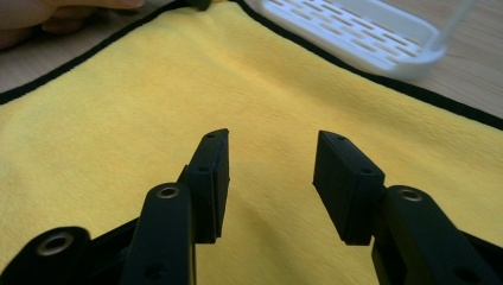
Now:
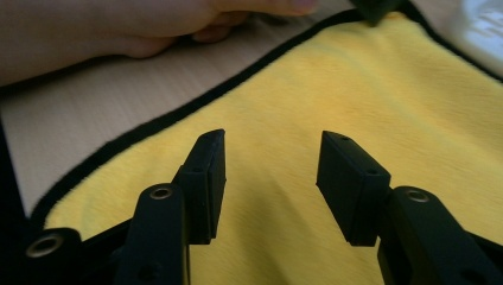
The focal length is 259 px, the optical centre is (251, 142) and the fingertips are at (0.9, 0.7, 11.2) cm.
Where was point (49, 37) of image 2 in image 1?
out of view
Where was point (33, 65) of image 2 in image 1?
out of view
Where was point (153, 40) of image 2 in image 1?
[2, 33]
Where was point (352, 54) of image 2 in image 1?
[184, 29]
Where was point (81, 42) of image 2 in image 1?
out of view
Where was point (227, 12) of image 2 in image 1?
[63, 6]
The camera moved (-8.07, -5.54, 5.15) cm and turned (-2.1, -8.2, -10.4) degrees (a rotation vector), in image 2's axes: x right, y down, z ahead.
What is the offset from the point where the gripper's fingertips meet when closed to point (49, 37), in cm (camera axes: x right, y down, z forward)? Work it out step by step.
Match in image 1: out of view, so can't triangulate
Estimated depth ≈ 14.7 cm
Right of the camera = (x - centre x) × depth / focal length = (49 - 251) × 14.7 / 259 = -11.5 cm
Down from the camera = (y - centre y) × depth / focal length = (37 - 142) × 14.7 / 259 = -6.0 cm
From the fingertips = (right, down, depth) - fingertips = (-11.5, -6.0, 14.7) - (0.9, 0.7, 11.2) = (-12.4, -6.7, 3.5) cm
If I closed now, would that point be between the fingertips? no
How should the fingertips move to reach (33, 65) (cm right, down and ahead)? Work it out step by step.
Match in image 1: out of view, so can't triangulate
Estimated depth ≈ 15.7 cm
Right of the camera = (x - centre x) × depth / focal length = (33 - 251) × 15.7 / 259 = -13.2 cm
Down from the camera = (y - centre y) × depth / focal length = (65 - 142) × 15.7 / 259 = -4.7 cm
From the fingertips = (right, down, depth) - fingertips = (-13.2, -4.7, 15.7) - (0.9, 0.7, 11.2) = (-14.1, -5.4, 4.5) cm
If I closed now, would that point be between the fingertips? no
